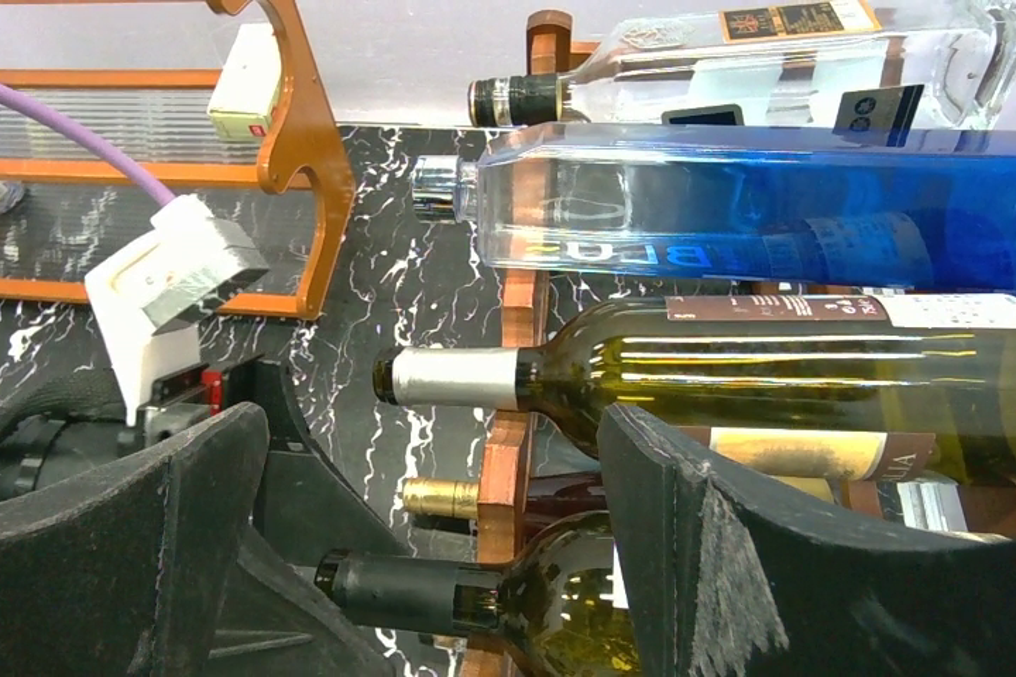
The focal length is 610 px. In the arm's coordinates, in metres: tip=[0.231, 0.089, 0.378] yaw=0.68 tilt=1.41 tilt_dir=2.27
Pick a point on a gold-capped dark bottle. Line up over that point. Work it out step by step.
Gold-capped dark bottle: pixel (889, 388)
Going straight down, the gripper lands at: (479, 538)
Offset right in the picture ≈ 0.155 m
Offset up in the picture ≈ 0.037 m
Picture right, in the arm's axes = (cos(yaw), sin(yaw)) = (cos(0.68), sin(0.68)) = (0.778, 0.629)
Picture up, in the arm's axes = (-sin(yaw), cos(yaw)) = (-0.629, 0.778)
Move = offset right · picture right + offset up · picture up = 0.155 · (0.778, 0.629) + 0.037 · (-0.629, 0.778) = (0.097, 0.126) m
Target = tip + move = (0.231, 0.089) + (0.097, 0.126) = (0.328, 0.215) m
Length of the move = √(0.097² + 0.126²) = 0.159 m
Lined up before moving (within 0.02 m)? 0.159 ≥ 0.02, so no
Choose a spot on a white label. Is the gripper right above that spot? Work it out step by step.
White label: pixel (919, 310)
Going straight down, the gripper lands at: (479, 538)
Offset right in the picture ≈ 0.169 m
Offset up in the picture ≈ 0.063 m
Picture right, in the arm's axes = (cos(yaw), sin(yaw)) = (cos(0.68), sin(0.68)) = (0.778, 0.629)
Picture up, in the arm's axes = (-sin(yaw), cos(yaw)) = (-0.629, 0.778)
Move = offset right · picture right + offset up · picture up = 0.169 · (0.778, 0.629) + 0.063 · (-0.629, 0.778) = (0.092, 0.155) m
Target = tip + move = (0.231, 0.089) + (0.092, 0.155) = (0.323, 0.244) m
Length of the move = √(0.092² + 0.155²) = 0.180 m
Lined up (within 0.02 m)? 0.180 ≥ 0.02, so no
